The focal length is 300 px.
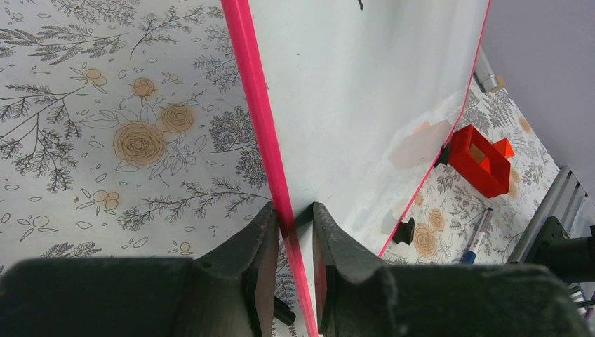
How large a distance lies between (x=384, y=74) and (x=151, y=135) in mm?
196

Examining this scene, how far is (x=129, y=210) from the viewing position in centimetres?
22.8

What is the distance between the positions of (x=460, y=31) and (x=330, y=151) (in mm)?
227

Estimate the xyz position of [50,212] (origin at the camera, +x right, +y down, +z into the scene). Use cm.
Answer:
(-17.0, 2.8, 20.4)

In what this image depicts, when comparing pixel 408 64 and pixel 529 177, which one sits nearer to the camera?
pixel 408 64

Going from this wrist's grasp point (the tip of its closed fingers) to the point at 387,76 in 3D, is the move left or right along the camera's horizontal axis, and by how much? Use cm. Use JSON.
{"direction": "right", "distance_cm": 5.3}

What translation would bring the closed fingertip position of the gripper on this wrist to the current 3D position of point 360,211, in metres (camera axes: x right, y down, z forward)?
(0.044, 0.009, 0.058)

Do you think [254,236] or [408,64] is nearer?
[254,236]

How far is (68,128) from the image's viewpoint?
22.8 centimetres

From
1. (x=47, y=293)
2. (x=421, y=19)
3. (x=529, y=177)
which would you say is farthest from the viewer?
(x=529, y=177)

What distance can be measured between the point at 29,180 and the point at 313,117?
0.689 feet

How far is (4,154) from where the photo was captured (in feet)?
0.669

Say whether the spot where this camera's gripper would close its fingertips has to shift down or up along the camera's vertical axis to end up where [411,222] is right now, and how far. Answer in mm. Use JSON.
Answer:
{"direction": "down", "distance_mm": 38}

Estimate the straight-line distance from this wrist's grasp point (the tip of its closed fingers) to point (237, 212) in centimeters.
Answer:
13.0

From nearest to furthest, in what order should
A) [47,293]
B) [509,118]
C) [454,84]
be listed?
[47,293], [454,84], [509,118]

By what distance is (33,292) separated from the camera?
32 millimetres

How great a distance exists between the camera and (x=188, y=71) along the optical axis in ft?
0.967

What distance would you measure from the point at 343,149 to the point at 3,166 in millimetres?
227

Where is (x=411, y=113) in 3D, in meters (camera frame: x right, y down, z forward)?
(0.087, -0.045, 0.232)

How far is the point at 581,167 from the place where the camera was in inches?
25.65

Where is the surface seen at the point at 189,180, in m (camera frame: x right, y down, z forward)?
(-0.094, 0.007, 0.257)

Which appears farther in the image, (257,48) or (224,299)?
(257,48)

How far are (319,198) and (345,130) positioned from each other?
0.117 feet

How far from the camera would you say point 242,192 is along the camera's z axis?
0.907 ft

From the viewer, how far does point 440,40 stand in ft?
0.773

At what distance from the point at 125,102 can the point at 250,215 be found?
0.144 meters

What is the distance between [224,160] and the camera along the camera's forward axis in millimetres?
280
